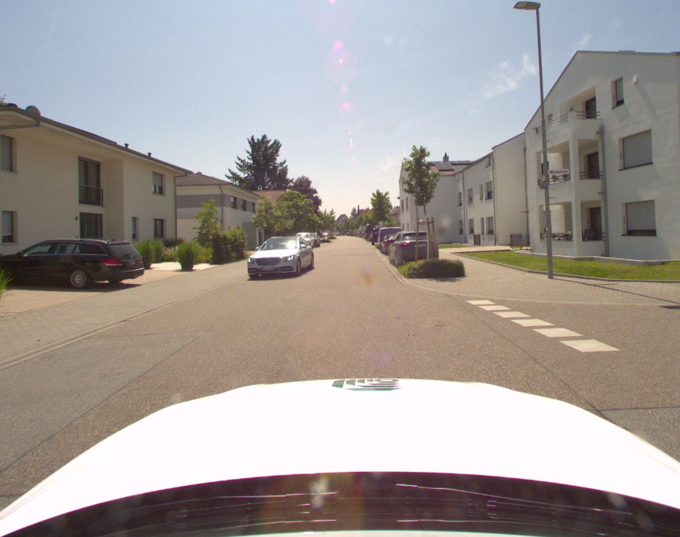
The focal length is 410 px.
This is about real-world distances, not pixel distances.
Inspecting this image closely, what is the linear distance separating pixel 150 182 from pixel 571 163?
23223mm

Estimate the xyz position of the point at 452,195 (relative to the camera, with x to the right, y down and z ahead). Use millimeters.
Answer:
(12305, -7874, 43154)

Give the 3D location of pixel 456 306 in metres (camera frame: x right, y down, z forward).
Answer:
(2.34, 0.72, 8.12)

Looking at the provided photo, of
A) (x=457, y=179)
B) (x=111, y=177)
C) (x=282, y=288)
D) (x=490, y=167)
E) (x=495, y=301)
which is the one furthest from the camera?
(x=457, y=179)

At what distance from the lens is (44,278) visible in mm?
13057

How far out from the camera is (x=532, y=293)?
9.49m

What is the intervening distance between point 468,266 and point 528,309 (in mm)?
9296

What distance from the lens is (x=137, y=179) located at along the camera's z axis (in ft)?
76.2

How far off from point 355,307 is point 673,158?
14.6 meters

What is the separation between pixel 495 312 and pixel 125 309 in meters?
8.09

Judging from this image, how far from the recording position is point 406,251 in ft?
55.4

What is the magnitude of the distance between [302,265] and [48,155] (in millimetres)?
12295

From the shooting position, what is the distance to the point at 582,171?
21247mm

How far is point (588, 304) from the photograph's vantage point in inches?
310

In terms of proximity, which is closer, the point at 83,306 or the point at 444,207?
the point at 83,306

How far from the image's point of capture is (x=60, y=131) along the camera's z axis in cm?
1610

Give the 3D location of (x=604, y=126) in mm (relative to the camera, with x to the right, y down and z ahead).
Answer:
(12350, -6530, 17817)

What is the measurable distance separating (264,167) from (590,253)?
67.7 m

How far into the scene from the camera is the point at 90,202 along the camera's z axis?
70.1ft

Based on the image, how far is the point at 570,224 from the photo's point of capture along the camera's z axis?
21550 millimetres

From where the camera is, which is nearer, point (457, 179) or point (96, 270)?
point (96, 270)

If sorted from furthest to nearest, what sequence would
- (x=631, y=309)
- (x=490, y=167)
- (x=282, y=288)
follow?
(x=490, y=167) → (x=282, y=288) → (x=631, y=309)

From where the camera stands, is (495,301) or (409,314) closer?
(409,314)
